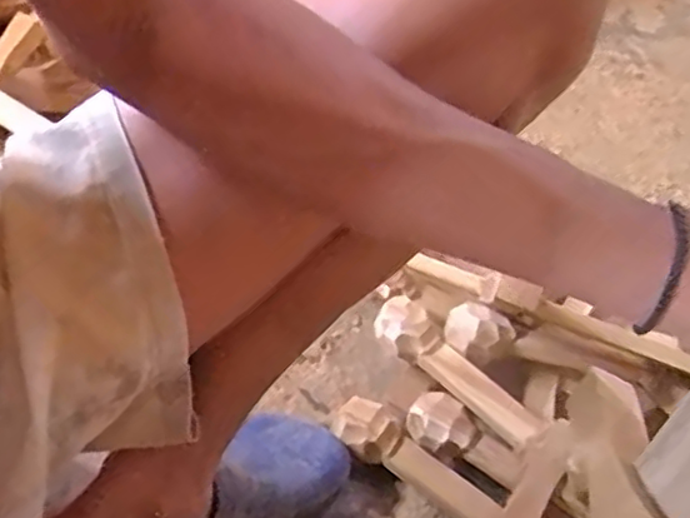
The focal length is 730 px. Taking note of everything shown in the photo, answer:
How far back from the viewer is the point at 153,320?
394mm

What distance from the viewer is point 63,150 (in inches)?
15.54

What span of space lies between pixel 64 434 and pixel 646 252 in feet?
1.069

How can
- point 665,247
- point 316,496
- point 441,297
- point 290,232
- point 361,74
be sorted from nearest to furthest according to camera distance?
1. point 665,247
2. point 361,74
3. point 290,232
4. point 316,496
5. point 441,297

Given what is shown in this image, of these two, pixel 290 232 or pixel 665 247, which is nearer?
pixel 665 247

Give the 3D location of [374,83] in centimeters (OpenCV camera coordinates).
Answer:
(1.2, -7.4, 30.8)

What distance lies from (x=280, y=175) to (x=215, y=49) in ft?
0.196

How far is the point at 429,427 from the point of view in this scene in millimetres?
667

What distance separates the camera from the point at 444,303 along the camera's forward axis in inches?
30.13

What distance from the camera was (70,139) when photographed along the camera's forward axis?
0.396 meters

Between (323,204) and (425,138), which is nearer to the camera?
(425,138)

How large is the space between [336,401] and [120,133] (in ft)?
1.432

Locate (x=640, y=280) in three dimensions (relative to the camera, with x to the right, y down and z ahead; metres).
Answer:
(0.115, 0.008, 0.284)

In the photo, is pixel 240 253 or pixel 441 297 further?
pixel 441 297

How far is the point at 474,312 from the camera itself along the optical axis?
704 millimetres

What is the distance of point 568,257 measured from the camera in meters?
0.295

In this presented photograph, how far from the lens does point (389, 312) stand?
0.707 meters

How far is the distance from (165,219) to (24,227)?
0.071 m

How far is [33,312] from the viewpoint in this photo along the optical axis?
1.223ft

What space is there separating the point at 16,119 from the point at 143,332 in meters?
0.605

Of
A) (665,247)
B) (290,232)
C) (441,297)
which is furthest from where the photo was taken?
(441,297)

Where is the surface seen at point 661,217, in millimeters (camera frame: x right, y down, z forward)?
(119, -16, 274)

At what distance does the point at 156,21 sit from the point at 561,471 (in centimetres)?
50.0
